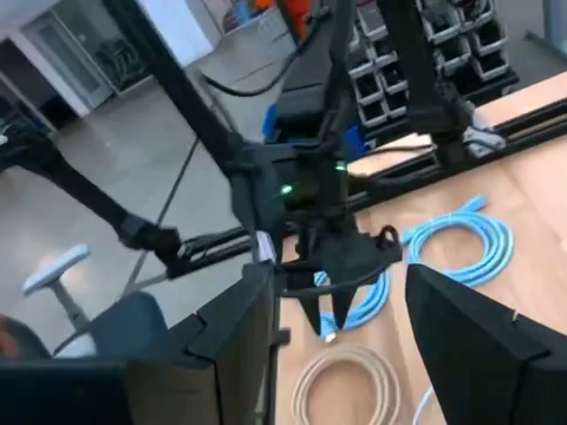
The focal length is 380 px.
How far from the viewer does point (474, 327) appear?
6.9cm

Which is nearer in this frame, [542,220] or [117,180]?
[542,220]

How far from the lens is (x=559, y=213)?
0.513 metres

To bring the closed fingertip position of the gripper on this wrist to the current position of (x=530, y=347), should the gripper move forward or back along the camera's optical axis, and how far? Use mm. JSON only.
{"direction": "back", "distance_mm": 50}

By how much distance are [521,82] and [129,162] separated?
398.4 cm

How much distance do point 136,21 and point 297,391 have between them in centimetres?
54.6

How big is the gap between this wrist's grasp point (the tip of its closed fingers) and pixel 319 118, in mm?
280

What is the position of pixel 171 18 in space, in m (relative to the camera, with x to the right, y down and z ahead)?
(-1.615, -2.823, 5.607)

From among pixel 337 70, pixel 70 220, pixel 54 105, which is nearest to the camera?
pixel 337 70

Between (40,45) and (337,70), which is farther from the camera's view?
(40,45)

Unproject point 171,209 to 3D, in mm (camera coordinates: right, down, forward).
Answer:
(-893, -23, 3116)

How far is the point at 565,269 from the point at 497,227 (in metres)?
0.102

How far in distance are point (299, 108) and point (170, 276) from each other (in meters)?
0.596

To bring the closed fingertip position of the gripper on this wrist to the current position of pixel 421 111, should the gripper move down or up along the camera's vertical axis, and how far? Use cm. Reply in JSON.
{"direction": "up", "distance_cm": 18.1}

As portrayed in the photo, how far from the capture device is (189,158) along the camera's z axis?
12.439 feet

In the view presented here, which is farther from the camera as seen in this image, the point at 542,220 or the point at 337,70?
the point at 542,220

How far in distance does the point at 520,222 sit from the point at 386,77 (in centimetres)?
182.7

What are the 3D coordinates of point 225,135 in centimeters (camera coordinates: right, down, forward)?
(-9.6, -12.8, 63.6)

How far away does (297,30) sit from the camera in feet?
8.030

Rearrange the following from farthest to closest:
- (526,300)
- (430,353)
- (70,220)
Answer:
(70,220) → (526,300) → (430,353)

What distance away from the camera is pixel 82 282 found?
9.575 ft

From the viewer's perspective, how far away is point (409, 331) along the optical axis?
19.48 inches

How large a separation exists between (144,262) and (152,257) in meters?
0.071

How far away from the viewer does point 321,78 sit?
37.5 cm

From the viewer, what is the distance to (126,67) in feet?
19.746

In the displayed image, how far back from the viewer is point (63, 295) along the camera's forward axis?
1396mm

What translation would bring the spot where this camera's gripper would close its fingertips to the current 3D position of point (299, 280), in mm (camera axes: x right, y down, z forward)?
(1, 51, 284)
